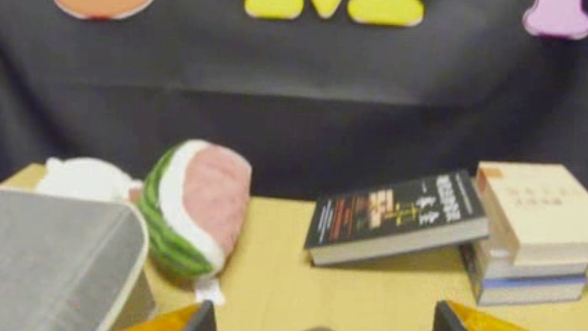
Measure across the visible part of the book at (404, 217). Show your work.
Actual size ≈ 25.2 cm
Edges: (307, 237), (479, 202)
Apparent size = √((479 − 307)² + (237 − 202)²) = 176 px
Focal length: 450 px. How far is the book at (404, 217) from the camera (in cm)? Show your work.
Depth = focal length × actual size / apparent size = 450 × 25.2 / 176 = 64.4 cm
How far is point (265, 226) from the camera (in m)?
0.709
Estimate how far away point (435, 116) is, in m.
0.890
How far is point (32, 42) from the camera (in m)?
0.828
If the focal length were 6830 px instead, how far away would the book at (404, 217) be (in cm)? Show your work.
Depth = focal length × actual size / apparent size = 6830 × 25.2 / 176 = 977.9 cm
